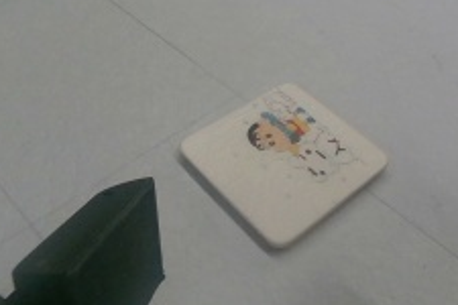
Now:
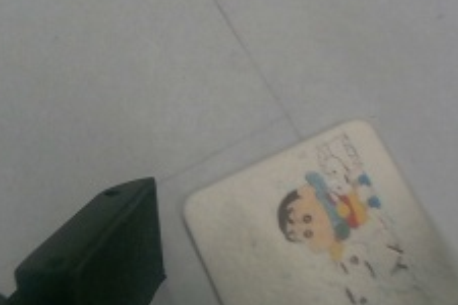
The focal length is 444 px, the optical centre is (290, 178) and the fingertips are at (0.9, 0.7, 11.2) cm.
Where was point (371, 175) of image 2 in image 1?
[304, 107]
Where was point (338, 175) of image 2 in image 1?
[283, 111]
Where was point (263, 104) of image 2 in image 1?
[220, 92]
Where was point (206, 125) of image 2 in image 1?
[183, 108]
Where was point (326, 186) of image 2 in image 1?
[276, 117]
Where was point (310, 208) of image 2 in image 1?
[268, 130]
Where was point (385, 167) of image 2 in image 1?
[312, 102]
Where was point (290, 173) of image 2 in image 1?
[249, 115]
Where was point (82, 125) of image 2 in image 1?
[92, 122]
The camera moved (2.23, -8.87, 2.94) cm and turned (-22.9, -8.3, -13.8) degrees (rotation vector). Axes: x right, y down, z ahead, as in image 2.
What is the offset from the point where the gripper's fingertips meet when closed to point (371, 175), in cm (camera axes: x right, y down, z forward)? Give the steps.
In image 1: (304, 107)
Lens distortion: small
With the camera's turn undone = (304, 107) rotated by (22.9, 8.3, 13.8) degrees = (421, -86)
Disparity in y = -86 − 175 = -261 px
Pixels from centre = -86 − 178 = -264 px
Depth = (focal length × move down − pixels from centre × move ahead) ÷ disparity = (444 × (-8.87) − (-264) × 2.94) ÷ (-261) = (-3938.28 − (-776.16)) ÷ (-261) = -3162.12 ÷ (-261) = 12.1 cm
Right of the camera = (x − centre x) × depth ÷ focal length = (371 − 290) × 12.1 ÷ 444 = 2.2 cm
Down from the camera = (y − centre y) × depth ÷ focal length = (175 − 178) × 12.1 ÷ 444 = -0.1 cm
From the fingertips = (right, down, depth) − fingertips = (2.2, -0.1, 12.1) − (0.9, 0.7, 11.2) = (1.3, -0.8, 0.9) cm
Between the fingers? maybe
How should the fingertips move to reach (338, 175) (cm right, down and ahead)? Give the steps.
In image 1: (283, 111)
Lens distortion: small
With the camera's turn undone = (283, 111) rotated by (22.9, 8.3, 13.8) degrees = (395, -85)
Disparity in y = -85 − 175 = -260 px
Pixels from centre = -85 − 178 = -263 px
Depth = (focal length × move down − pixels from centre × move ahead) ÷ disparity = (444 × (-8.87) − (-263) × 2.94) ÷ (-260) = (-3938.28 − (-773.22)) ÷ (-260) = -3165.06 ÷ (-260) = 12.2 cm
Right of the camera = (x − centre x) × depth ÷ focal length = (338 − 290) × 12.2 ÷ 444 = 1.3 cm
Down from the camera = (y − centre y) × depth ÷ focal length = (175 − 178) × 12.2 ÷ 444 = -0.1 cm
From the fingertips = (right, down, depth) − fingertips = (1.3, -0.1, 12.2) − (0.9, 0.7, 11.2) = (0.4, -0.8, 1.0) cm
Between the fingers? maybe
